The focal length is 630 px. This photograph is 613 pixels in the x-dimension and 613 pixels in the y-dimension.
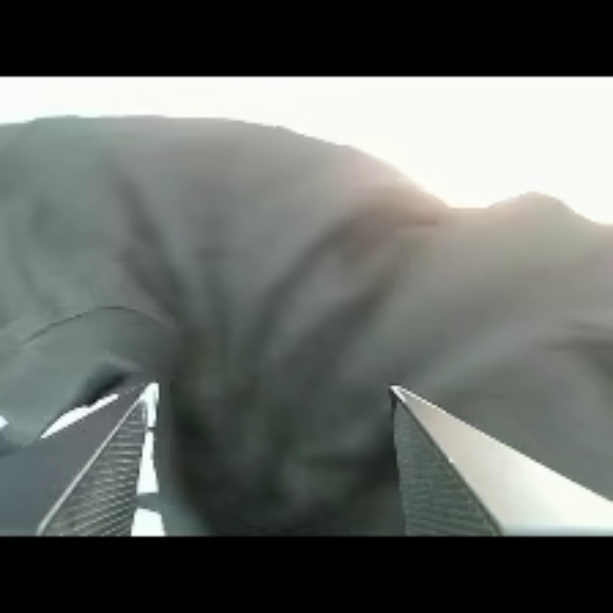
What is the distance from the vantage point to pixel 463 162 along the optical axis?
0.304 m

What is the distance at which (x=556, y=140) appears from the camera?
0.288 m

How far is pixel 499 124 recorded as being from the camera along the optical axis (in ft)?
0.967

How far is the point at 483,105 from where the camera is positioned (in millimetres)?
295

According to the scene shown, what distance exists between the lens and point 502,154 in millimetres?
297

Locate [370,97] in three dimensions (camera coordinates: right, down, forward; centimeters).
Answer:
(5.2, -12.1, 31.4)

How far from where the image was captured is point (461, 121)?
301 millimetres

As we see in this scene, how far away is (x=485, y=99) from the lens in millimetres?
295

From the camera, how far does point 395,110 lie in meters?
0.311

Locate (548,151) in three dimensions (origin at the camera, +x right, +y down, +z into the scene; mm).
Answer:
(130, -87, 290)

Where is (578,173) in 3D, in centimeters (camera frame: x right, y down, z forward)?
(14.3, -7.6, 28.8)

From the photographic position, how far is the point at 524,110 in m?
0.290
